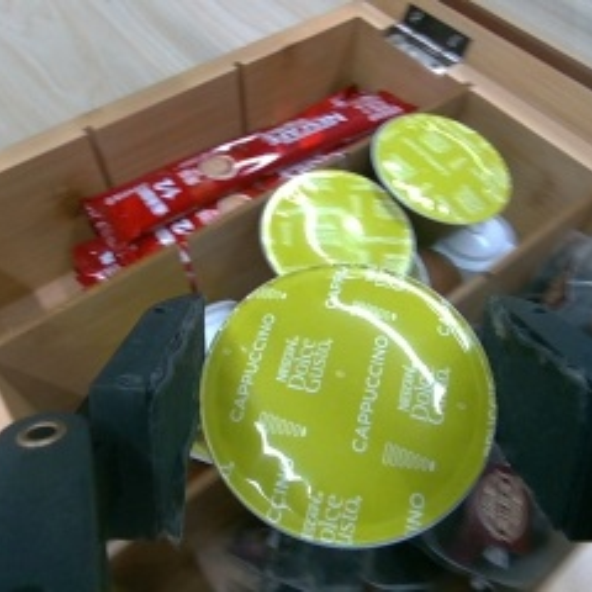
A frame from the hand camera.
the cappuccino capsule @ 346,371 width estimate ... 1.7 in
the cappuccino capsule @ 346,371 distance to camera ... 3.2 in
